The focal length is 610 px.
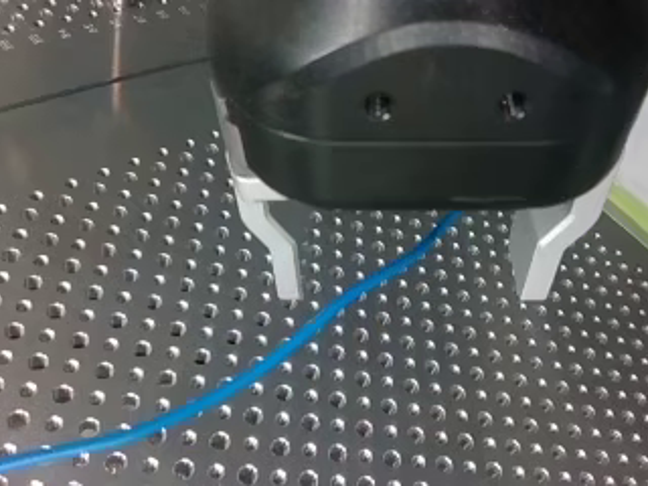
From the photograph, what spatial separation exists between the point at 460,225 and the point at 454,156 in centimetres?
35.6

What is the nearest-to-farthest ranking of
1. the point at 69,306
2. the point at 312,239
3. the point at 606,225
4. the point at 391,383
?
the point at 69,306 < the point at 391,383 < the point at 312,239 < the point at 606,225

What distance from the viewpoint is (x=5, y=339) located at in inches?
11.46

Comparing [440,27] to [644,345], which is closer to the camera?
[440,27]

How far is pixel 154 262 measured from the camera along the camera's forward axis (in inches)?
13.40

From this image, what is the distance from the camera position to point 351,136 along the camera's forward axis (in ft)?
0.274

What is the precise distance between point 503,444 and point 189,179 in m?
0.241

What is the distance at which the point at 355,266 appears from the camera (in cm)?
37.9

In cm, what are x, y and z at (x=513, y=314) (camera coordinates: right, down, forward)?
(12.2, 4.6, 38.9)

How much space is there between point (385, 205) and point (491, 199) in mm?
16

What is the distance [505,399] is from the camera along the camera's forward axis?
1.142ft

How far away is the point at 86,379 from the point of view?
0.948 feet

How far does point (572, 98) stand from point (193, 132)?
363mm

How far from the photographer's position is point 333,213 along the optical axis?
0.404m

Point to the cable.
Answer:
[262,363]

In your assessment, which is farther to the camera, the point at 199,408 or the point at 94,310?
the point at 94,310

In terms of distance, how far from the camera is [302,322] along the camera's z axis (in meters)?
0.341

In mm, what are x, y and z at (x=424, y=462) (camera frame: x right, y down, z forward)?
(51, 111, 307)
